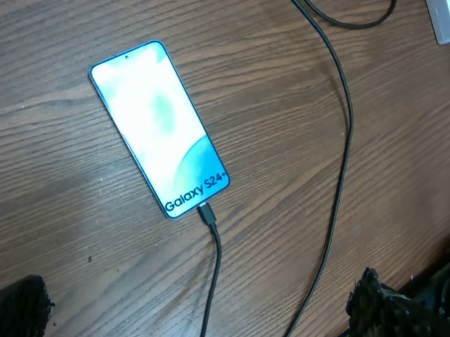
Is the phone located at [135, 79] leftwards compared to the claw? Yes.
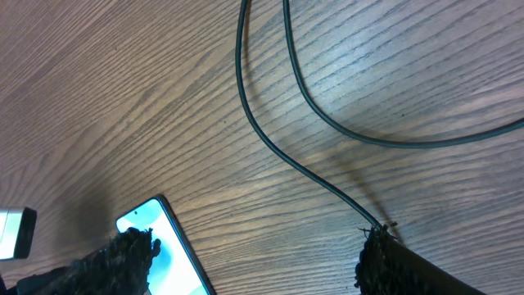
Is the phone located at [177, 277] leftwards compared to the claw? Yes.
